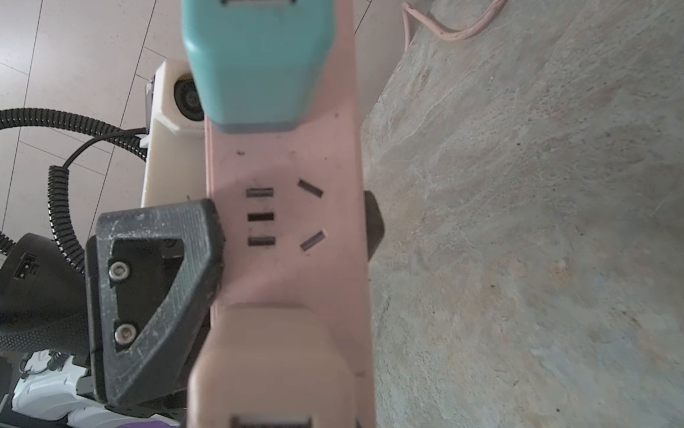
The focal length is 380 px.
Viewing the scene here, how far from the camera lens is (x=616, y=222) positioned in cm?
21.9

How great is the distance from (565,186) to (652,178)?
0.129ft

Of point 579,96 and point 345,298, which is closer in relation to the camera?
point 345,298

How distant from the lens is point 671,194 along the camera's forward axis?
0.669 feet

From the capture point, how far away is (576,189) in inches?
9.48

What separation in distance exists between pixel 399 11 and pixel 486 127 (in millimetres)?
280

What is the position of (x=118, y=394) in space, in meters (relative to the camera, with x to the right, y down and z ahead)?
(-0.077, 0.058, 0.120)

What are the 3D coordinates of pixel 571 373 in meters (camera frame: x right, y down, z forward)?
(0.107, 0.071, 0.215)

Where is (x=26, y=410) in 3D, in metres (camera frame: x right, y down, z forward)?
(-0.300, 0.175, 0.315)

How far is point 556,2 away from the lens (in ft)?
0.961

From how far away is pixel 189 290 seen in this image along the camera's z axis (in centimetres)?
9.6

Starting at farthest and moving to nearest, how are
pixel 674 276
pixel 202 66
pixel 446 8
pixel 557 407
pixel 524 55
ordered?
1. pixel 446 8
2. pixel 524 55
3. pixel 557 407
4. pixel 674 276
5. pixel 202 66

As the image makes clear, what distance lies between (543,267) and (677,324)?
61mm

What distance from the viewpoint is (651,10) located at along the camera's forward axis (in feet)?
0.778

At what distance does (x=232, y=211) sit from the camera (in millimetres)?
99

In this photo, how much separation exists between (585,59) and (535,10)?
0.230 ft

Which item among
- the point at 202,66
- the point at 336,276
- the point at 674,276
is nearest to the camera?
the point at 202,66

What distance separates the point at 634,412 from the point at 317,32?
205 mm

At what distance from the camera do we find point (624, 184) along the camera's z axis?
0.221m

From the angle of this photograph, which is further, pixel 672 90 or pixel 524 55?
pixel 524 55

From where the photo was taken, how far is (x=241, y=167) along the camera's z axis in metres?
0.102

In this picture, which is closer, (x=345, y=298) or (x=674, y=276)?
(x=345, y=298)

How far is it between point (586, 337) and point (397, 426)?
143 millimetres
